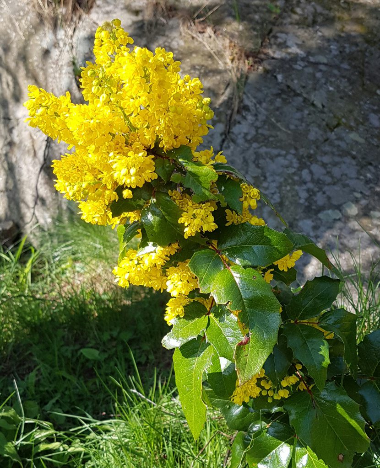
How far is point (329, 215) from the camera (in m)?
0.793
